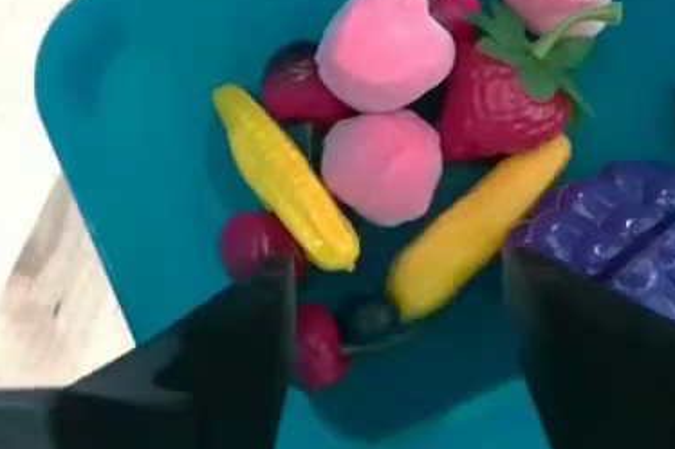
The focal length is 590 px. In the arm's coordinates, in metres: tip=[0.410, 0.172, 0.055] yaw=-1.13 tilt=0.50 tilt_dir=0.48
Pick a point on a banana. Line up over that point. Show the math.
Banana: pixel (477, 224)
Going straight down, the gripper lands at: (387, 272)
Error right in the picture ~ 0.023 m
Error up in the picture ~ 0.013 m
Picture right, in the arm's axes = (cos(yaw), sin(yaw)) = (cos(-1.13), sin(-1.13)) = (0.427, -0.904)
Picture up, in the arm's axes = (-sin(yaw), cos(yaw)) = (0.904, 0.427)
Move = error right * picture right + error up * picture up = 0.023 * (0.427, -0.904) + 0.013 * (0.904, 0.427) = (0.022, -0.015) m
New position = tip + move = (0.410, 0.172) + (0.022, -0.015) = (0.432, 0.157) m
Length of the move = sqrt(0.022**2 + (-0.015)**2) = 0.027 m
Lined up to begin with (within 0.02 m)? 0.027 >= 0.02, so no
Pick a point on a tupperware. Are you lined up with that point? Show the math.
Tupperware: pixel (123, 60)
Going straight down, the gripper lands at: (387, 272)
Error right in the picture ~ -0.053 m
Error up in the picture ~ 0.042 m
Picture right, in the arm's axes = (cos(yaw), sin(yaw)) = (cos(-1.13), sin(-1.13)) = (0.427, -0.904)
Picture up, in the arm's axes = (-sin(yaw), cos(yaw)) = (0.904, 0.427)
Move = error right * picture right + error up * picture up = -0.053 * (0.427, -0.904) + 0.042 * (0.904, 0.427) = (0.015, 0.066) m
New position = tip + move = (0.410, 0.172) + (0.015, 0.066) = (0.425, 0.238) m
Length of the move = sqrt(0.015**2 + 0.066**2) = 0.068 m
Lined up (within 0.02 m)? 0.068 >= 0.02, so no
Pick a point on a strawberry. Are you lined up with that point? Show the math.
Strawberry: pixel (504, 107)
Going straight down, the gripper lands at: (387, 272)
Error right in the picture ~ 0.027 m
Error up in the picture ~ 0.038 m
Picture right, in the arm's axes = (cos(yaw), sin(yaw)) = (cos(-1.13), sin(-1.13)) = (0.427, -0.904)
Picture up, in the arm's axes = (-sin(yaw), cos(yaw)) = (0.904, 0.427)
Move = error right * picture right + error up * picture up = 0.027 * (0.427, -0.904) + 0.038 * (0.904, 0.427) = (0.046, -0.008) m
New position = tip + move = (0.410, 0.172) + (0.046, -0.008) = (0.456, 0.164) m
Length of the move = sqrt(0.046**2 + (-0.008)**2) = 0.047 m
Lined up (within 0.02 m)? 0.047 >= 0.02, so no
